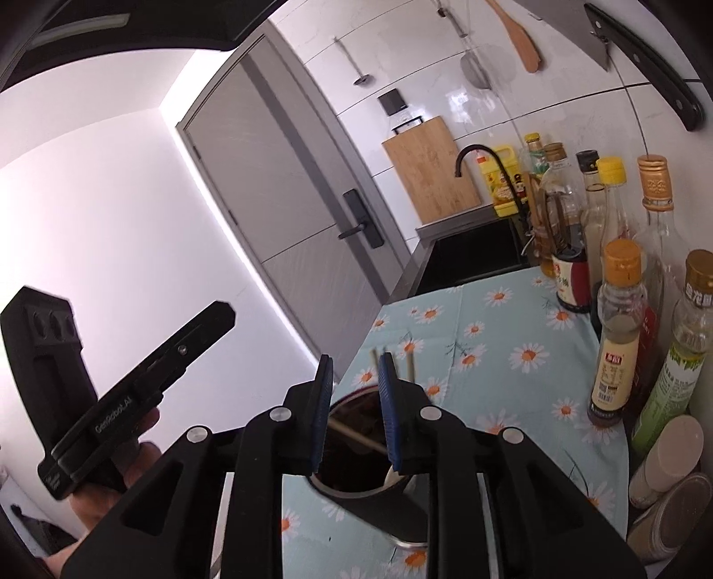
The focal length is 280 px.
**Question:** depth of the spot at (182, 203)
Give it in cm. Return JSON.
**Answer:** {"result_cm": 131.2}

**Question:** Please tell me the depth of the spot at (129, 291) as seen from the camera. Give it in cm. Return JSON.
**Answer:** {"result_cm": 101.3}

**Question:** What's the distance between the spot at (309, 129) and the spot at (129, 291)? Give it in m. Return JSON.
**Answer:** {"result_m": 1.147}

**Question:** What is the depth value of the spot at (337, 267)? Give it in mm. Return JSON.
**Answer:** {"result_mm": 1384}

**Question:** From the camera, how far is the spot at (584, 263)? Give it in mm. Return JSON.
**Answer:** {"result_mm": 281}

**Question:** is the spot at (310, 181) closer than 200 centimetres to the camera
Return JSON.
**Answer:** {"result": true}

